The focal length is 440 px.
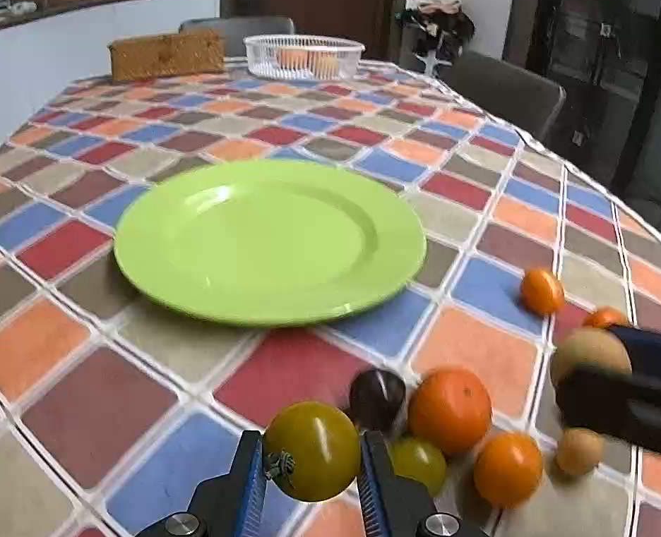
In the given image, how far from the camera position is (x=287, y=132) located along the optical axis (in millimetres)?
533

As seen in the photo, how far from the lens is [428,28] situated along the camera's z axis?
1899 mm

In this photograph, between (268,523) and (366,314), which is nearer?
(268,523)

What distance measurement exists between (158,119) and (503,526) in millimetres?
623

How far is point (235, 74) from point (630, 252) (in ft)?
2.663

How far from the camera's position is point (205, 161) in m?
0.438

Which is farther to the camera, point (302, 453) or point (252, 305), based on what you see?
point (252, 305)

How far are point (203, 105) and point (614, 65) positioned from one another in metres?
1.560

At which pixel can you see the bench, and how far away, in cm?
[34, 363], 20.4 cm

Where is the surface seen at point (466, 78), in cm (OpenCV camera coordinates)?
(30.4, -43.4, 88.1)

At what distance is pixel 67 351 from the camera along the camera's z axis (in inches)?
8.40

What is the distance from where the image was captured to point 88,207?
352 millimetres

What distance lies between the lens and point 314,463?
0.100 m

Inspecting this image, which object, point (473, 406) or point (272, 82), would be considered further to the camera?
point (272, 82)

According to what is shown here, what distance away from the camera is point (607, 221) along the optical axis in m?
0.451

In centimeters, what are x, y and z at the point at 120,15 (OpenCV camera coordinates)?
(-88.1, -114.8, 151.0)

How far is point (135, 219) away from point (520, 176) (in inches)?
17.50

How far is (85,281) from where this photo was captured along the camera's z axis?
266 mm

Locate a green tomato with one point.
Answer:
[313, 451]
